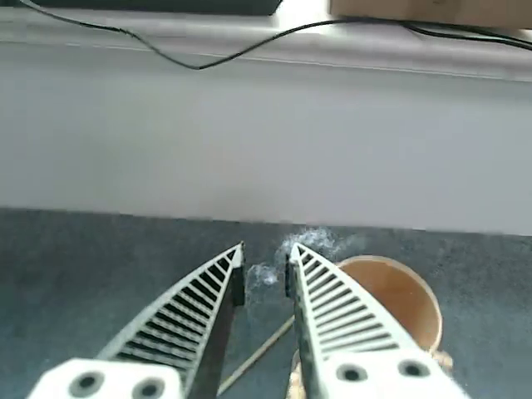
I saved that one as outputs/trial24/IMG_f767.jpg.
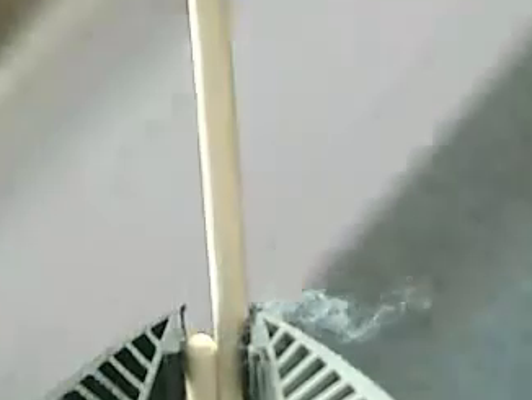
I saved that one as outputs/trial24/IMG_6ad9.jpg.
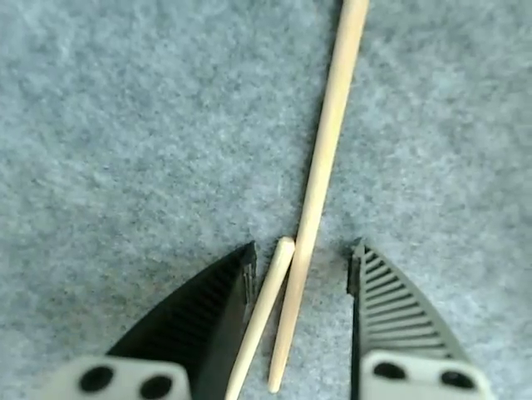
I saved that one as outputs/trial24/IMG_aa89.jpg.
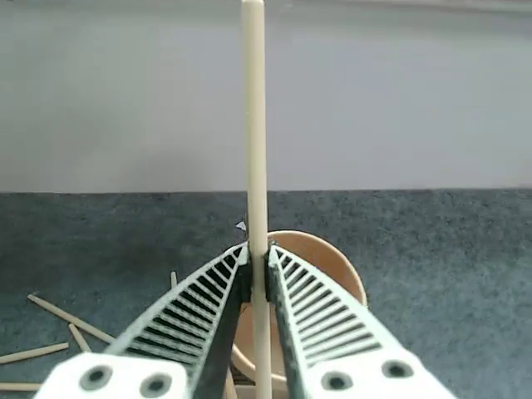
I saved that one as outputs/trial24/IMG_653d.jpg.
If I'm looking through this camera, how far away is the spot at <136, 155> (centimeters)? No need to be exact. About 39 centimeters
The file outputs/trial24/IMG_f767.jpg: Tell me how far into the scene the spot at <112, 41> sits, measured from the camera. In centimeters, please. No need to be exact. About 30 centimeters
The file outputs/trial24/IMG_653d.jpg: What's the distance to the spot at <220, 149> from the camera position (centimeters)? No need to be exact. About 40 centimeters
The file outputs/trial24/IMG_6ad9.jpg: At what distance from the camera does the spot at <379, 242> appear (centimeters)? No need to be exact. About 53 centimeters
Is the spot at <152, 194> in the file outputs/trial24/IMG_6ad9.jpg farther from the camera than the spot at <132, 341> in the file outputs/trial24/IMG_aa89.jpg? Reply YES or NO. YES
